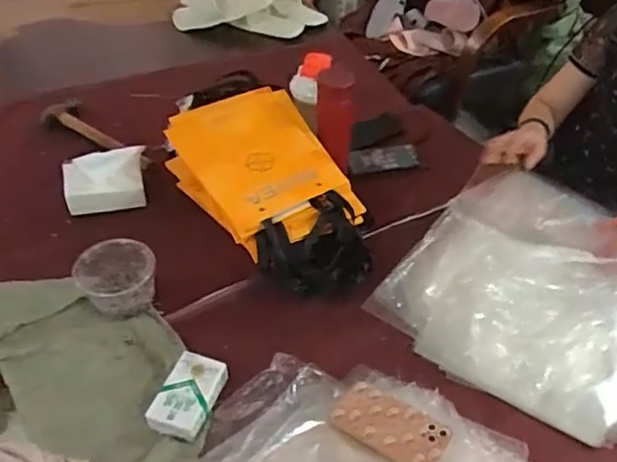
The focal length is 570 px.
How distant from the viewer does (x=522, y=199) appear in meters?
1.046

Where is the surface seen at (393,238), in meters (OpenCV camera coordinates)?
(0.156, 0.014, 1.021)

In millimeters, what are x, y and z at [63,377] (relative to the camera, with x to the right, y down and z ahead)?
(-337, 207, 828)

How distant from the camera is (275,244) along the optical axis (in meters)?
0.922

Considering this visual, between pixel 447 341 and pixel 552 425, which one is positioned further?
pixel 447 341

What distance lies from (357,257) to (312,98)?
0.343m

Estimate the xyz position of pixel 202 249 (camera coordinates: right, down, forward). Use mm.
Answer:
(-188, 37, 1065)

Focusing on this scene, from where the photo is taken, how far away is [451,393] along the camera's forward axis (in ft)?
2.637

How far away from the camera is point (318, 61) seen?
3.594 feet

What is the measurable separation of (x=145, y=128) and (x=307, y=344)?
2.164 ft

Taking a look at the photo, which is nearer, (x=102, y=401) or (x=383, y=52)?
(x=102, y=401)

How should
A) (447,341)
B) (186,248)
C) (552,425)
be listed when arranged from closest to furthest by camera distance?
(552,425) → (447,341) → (186,248)

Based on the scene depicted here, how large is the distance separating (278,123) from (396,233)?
28.7cm

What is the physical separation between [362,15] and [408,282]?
1436 millimetres

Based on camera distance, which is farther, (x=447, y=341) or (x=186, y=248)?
(x=186, y=248)

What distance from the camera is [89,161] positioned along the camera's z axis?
1002mm

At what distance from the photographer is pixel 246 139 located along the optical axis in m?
0.992

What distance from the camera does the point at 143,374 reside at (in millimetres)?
829

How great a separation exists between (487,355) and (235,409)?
0.369 meters

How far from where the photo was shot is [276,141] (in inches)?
39.30

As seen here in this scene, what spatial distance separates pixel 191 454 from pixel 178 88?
0.798 m

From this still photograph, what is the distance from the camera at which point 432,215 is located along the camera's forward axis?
1048mm

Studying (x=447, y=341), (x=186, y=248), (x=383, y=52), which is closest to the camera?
(x=447, y=341)
